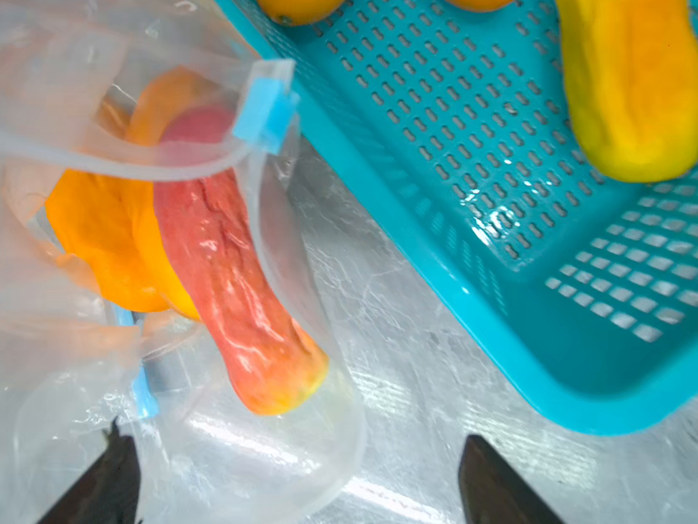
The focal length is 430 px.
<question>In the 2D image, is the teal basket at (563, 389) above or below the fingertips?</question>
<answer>The teal basket at (563, 389) appears above the fingertips in the 2D image.</answer>
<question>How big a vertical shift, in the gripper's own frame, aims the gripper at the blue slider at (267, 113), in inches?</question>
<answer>In the eye-in-hand camera, the up/down gap between the gripper's aim and the blue slider at (267, 113) is 2.5 inches up.</answer>
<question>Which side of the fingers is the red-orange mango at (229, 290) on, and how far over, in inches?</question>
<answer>Centering the tool tip on the red-orange mango at (229, 290) calls for a sideways translation of 1.1 inches to the left.</answer>
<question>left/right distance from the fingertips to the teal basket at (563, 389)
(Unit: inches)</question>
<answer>To line the gripper up with the teal basket at (563, 389), it needs to move 3.8 inches to the right.</answer>
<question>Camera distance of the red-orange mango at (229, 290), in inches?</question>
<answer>The camera sees the red-orange mango at (229, 290) at a depth of 6.5 inches.</answer>
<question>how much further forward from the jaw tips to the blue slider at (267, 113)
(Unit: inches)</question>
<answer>Projected onto the approach axis, the distance from the fingertips to the blue slider at (267, 113) comes to 1.3 inches.</answer>
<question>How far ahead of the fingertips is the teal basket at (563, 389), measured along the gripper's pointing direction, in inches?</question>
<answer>The forward distance from the fingertips along the approach axis to the teal basket at (563, 389) is 2.1 inches.</answer>
